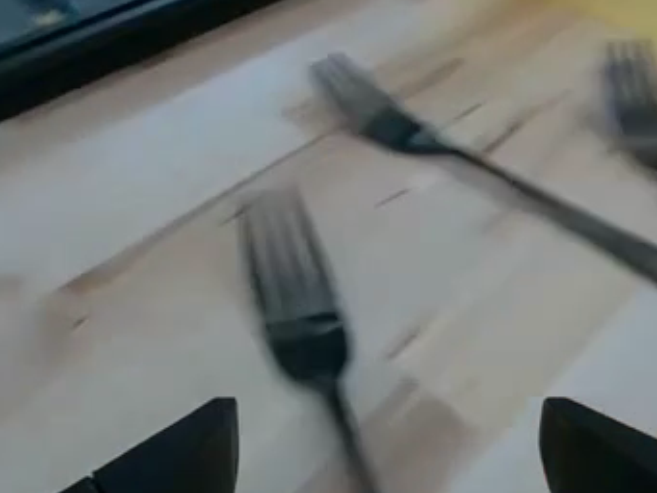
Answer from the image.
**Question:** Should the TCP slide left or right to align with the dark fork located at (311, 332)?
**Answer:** Left!

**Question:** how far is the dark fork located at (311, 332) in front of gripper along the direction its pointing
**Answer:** 3.2 in in the pointing direction.

